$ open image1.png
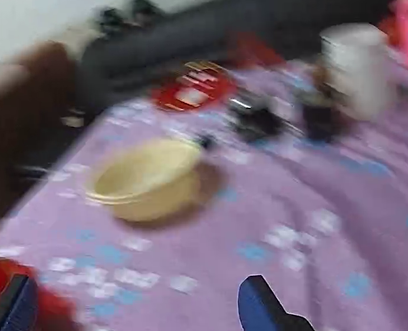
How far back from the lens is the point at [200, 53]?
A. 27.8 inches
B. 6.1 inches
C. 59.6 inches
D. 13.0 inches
C.

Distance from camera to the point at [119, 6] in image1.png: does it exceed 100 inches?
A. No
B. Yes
A.

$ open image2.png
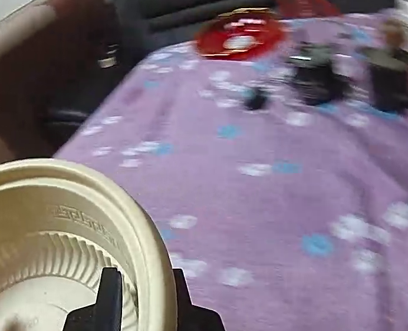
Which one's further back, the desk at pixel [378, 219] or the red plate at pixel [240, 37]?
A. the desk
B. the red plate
B.

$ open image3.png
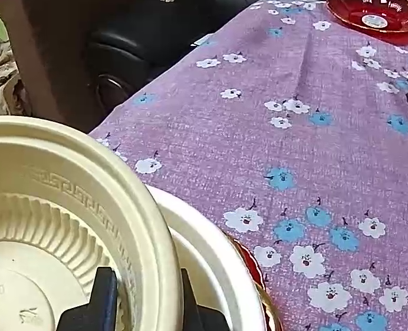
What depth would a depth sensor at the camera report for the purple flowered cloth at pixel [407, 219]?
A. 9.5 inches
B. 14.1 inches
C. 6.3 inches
A.

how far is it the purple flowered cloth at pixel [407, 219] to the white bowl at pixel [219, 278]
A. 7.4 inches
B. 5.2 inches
A.

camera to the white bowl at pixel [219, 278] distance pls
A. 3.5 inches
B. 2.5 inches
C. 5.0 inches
C.

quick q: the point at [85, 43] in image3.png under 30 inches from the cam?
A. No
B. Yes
A.

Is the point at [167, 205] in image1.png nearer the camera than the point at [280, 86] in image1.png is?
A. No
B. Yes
B.

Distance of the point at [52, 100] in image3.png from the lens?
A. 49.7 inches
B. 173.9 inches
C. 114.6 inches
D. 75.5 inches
A.

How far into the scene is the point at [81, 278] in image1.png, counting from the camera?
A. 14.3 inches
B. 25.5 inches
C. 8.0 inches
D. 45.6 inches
A.

